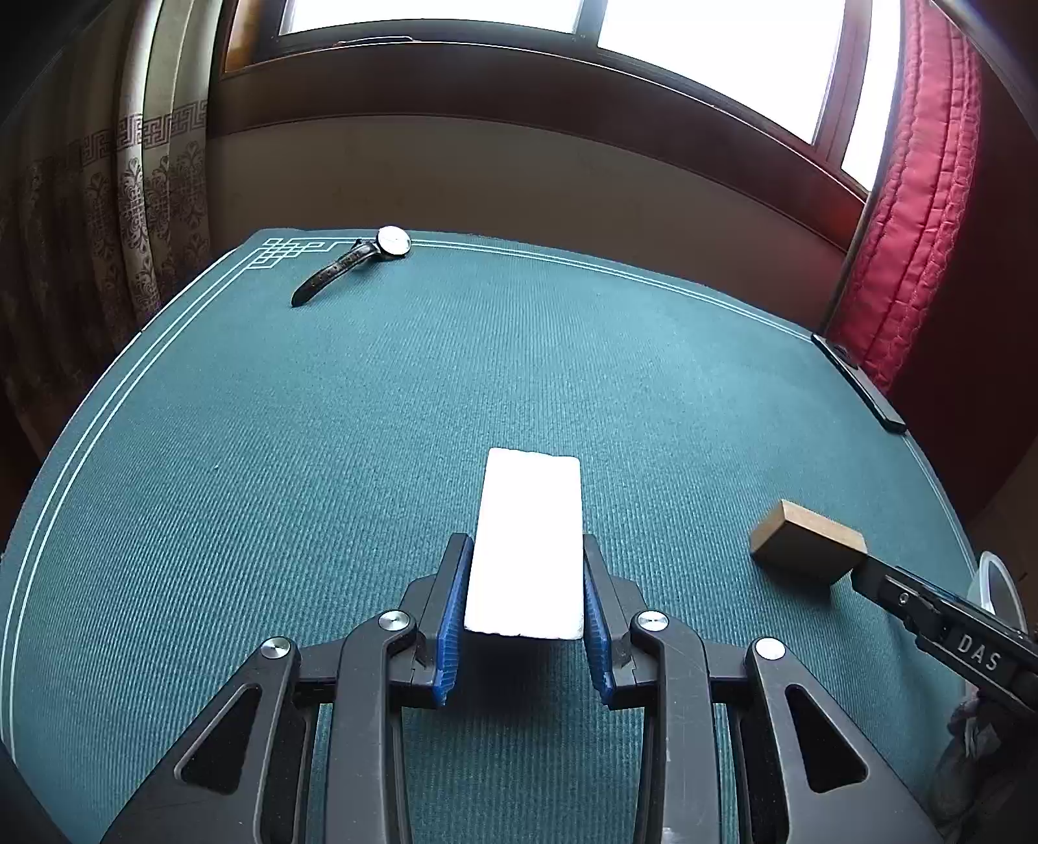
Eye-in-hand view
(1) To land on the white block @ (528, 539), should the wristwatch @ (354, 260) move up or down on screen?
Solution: Down.
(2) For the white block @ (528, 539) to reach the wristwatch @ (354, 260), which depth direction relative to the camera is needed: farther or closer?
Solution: Farther.
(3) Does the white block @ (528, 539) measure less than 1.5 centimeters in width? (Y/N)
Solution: N.
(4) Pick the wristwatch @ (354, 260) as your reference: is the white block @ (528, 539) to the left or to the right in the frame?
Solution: Right.
